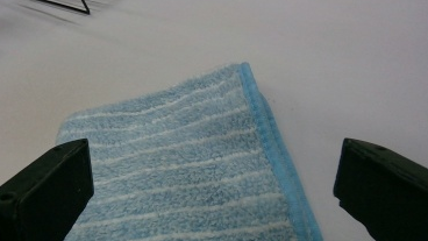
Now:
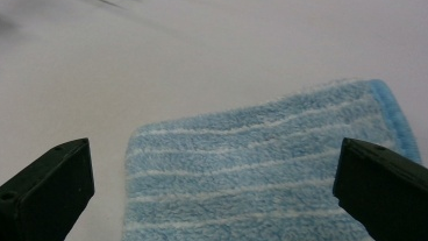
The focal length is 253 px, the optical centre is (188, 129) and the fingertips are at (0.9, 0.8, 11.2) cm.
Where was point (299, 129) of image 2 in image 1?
[187, 105]
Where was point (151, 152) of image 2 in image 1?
[76, 132]
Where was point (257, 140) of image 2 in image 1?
[159, 116]
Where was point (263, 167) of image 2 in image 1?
[159, 135]
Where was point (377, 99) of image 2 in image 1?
[240, 76]
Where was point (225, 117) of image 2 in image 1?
[136, 101]
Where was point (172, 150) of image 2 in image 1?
[92, 130]
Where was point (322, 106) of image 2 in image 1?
[207, 86]
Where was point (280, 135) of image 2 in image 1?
[174, 111]
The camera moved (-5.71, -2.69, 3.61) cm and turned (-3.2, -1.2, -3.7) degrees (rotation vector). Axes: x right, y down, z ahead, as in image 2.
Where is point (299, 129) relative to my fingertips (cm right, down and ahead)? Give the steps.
In image 1: (187, 105)
Lens distortion: small
With the camera's turn undone = (187, 105) rotated by (3.2, 1.2, 3.7) degrees = (194, 91)
Disparity in x = 194 - 299 = -105 px
Pixels from centre = 194 - 188 = 6 px
Depth = (focal length * move right - pixels from centre * move ahead) / disparity = (253 * (-5.71) - 6 * 3.61) / (-105) = (-1444.63 - 21.66) / (-105) = -1466.29 / (-105) = 14.0 cm
Right of the camera = (x - centre x) * depth / focal length = (299 - 188) * 14.0 / 253 = 6.1 cm
Down from the camera = (y - centre y) * depth / focal length = (129 - 129) * 14.0 / 253 = 0.0 cm
Offset = (right, down, depth) - fingertips = (6.1, 0.0, 14.0) - (0.9, 0.8, 11.2) = (5.2, -0.8, 2.8) cm
Is that point where the fingertips would close? no
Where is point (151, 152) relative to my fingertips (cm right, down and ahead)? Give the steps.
In image 1: (76, 132)
Lens distortion: small
With the camera's turn undone = (76, 132) rotated by (3.2, 1.2, 3.7) degrees = (83, 111)
Disparity in x = 83 - 151 = -68 px
Pixels from centre = 83 - 188 = -105 px
Depth = (focal length * move right - pixels from centre * move ahead) / disparity = (253 * (-5.71) - (-105) * 3.61) / (-68) = (-1444.63 - (-379.05)) / (-68) = -1065.58 / (-68) = 15.7 cm
Right of the camera = (x - centre x) * depth / focal length = (151 - 188) * 15.7 / 253 = -2.3 cm
Down from the camera = (y - centre y) * depth / focal length = (152 - 129) * 15.7 / 253 = 1.4 cm
Offset = (right, down, depth) - fingertips = (-2.3, 1.4, 15.7) - (0.9, 0.8, 11.2) = (-3.2, 0.6, 4.5) cm
Is that point where the fingertips would close? no
